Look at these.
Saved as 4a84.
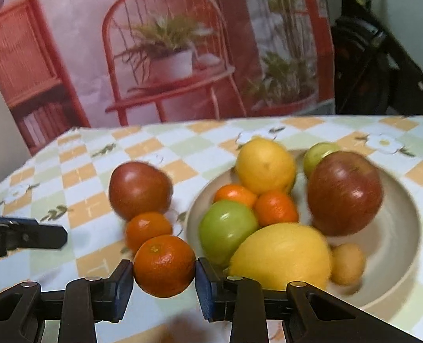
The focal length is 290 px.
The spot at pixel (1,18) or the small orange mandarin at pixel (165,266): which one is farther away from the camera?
spot at pixel (1,18)
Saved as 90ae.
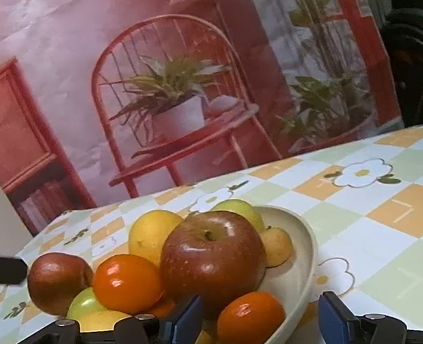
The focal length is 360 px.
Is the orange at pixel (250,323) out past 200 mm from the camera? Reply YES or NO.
NO
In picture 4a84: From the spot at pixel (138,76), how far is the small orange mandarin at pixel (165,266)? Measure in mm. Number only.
833
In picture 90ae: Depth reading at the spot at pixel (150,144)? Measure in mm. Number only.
978
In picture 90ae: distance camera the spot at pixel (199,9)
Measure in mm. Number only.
937
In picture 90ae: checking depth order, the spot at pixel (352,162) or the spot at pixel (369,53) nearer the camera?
spot at pixel (352,162)
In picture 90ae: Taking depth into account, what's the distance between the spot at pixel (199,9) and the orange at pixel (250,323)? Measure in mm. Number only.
935
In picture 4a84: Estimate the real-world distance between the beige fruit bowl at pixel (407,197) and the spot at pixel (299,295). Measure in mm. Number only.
190
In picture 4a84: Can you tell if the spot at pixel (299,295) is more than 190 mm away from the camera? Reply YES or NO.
NO
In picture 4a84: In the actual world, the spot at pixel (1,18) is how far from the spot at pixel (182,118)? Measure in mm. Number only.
674
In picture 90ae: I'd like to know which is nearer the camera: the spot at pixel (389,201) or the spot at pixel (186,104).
spot at pixel (389,201)
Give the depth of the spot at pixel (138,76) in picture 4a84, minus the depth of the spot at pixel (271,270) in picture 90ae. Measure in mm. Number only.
627
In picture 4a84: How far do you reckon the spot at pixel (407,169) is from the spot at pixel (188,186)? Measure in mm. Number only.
257
